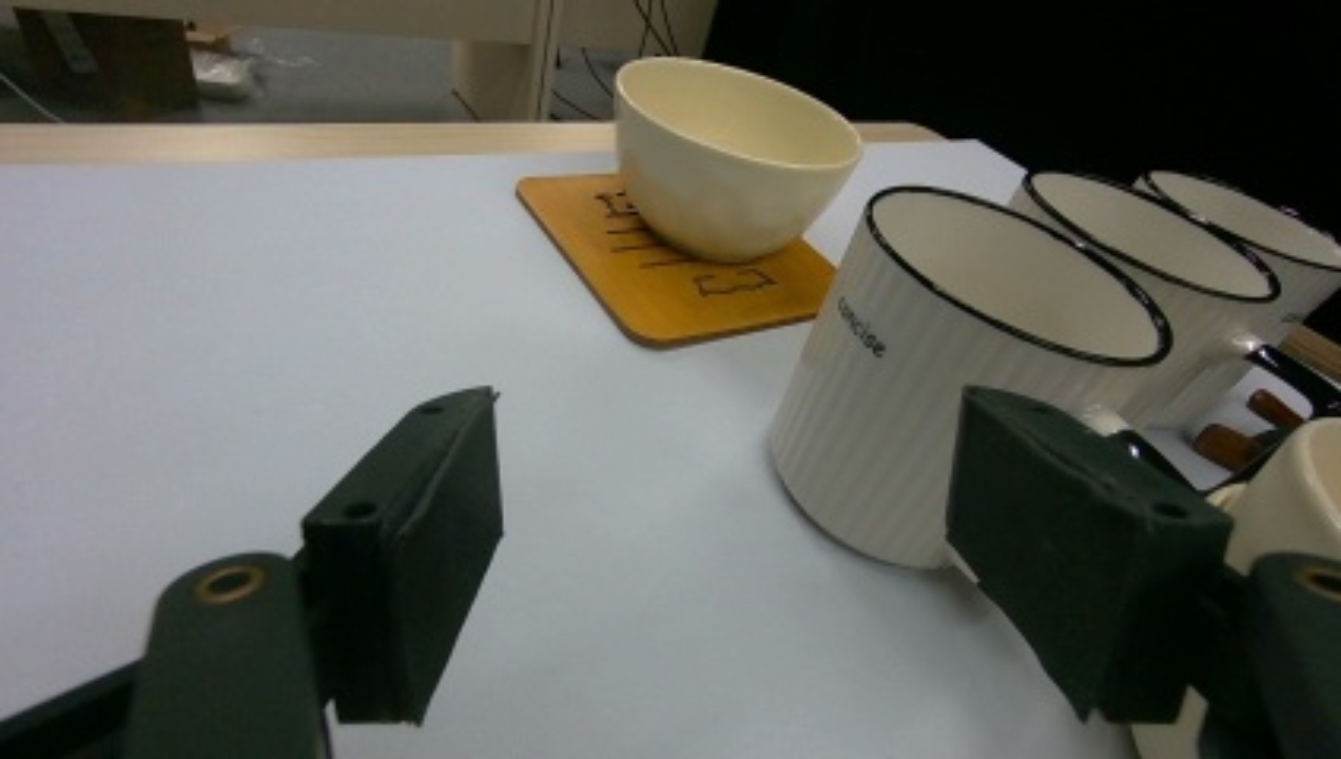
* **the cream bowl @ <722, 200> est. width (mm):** 100
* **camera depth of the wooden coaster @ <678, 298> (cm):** 30.7
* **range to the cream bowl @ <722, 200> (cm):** 29.4
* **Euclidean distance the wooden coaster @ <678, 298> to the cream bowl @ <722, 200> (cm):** 4.7
